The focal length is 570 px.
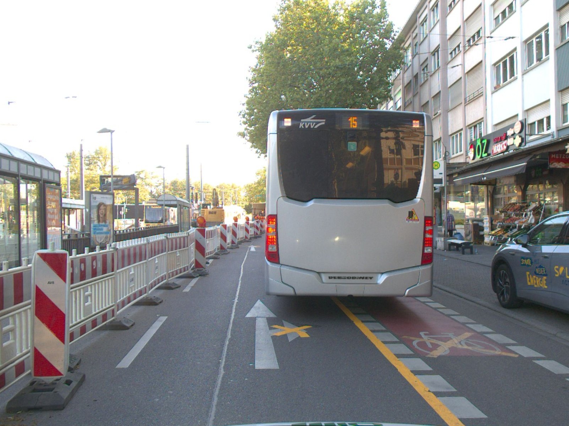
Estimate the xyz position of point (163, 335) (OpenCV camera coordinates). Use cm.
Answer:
(-154, 149, 741)

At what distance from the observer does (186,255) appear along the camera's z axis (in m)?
14.4

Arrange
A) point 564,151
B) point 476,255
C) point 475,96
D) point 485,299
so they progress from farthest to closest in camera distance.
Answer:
point 475,96 → point 476,255 → point 564,151 → point 485,299

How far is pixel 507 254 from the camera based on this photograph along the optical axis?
31.3 ft

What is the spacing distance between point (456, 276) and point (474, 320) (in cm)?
600

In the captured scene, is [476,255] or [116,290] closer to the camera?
[116,290]

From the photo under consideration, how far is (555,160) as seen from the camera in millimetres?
18095

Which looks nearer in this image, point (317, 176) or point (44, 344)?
point (44, 344)

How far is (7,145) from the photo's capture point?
1262 cm

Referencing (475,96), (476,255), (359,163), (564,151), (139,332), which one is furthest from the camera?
(475,96)

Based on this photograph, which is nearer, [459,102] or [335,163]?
[335,163]

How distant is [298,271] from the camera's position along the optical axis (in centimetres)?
818

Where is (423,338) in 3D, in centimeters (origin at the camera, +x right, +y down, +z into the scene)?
(190, 164, 779)

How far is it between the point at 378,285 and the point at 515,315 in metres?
2.53

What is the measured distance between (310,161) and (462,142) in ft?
86.3

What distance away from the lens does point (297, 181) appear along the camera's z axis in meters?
8.18

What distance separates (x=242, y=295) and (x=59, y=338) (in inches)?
250

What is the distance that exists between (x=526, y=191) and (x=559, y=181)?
318 centimetres

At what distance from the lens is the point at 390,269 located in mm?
8144

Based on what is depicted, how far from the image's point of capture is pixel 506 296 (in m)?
9.70

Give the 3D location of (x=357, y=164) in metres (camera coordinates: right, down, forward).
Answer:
(1.04, -0.66, 8.18)

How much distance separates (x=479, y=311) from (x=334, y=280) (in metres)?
2.82

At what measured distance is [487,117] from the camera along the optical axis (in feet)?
92.1
